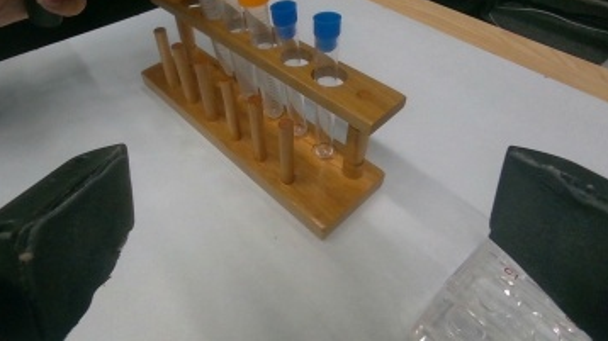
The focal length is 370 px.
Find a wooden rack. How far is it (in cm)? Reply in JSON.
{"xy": [320, 187], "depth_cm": 25.9}
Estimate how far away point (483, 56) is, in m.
0.390
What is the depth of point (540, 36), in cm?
153.7
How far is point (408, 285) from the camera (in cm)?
22.3
